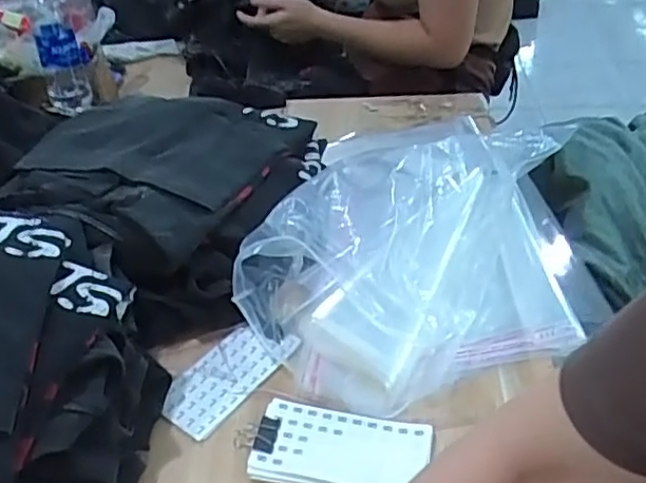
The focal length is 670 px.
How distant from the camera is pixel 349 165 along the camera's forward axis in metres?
0.765

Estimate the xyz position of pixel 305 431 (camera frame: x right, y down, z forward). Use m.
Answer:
(-0.015, 0.160, 0.559)

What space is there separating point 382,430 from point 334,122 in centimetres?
56.8

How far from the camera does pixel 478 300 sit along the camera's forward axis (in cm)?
65.4

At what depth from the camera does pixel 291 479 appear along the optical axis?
53.0 cm

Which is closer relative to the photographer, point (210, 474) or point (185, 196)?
point (210, 474)

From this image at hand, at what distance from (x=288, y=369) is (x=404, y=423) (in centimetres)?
11.9

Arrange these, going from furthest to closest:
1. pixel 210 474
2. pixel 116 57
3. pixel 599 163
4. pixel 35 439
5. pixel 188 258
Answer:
pixel 599 163 > pixel 116 57 > pixel 188 258 > pixel 210 474 > pixel 35 439

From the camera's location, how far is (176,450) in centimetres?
56.1

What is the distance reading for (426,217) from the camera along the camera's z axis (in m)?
0.646

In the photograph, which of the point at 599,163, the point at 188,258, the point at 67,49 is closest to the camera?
the point at 188,258

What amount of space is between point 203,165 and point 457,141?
0.276 m

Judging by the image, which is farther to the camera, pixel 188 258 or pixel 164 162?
pixel 164 162

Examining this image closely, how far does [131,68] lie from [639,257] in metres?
1.109

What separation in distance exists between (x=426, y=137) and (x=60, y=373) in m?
0.596

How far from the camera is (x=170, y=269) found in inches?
24.84

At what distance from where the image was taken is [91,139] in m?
0.781

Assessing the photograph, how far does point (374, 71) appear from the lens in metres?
1.155

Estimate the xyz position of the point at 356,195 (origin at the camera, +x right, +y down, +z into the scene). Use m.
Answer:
(0.035, -0.048, 0.703)

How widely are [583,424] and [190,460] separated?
1.172ft

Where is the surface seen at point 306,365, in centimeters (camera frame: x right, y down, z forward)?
(-1.5, 11.5, 61.4)

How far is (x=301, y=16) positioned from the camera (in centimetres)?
105.8
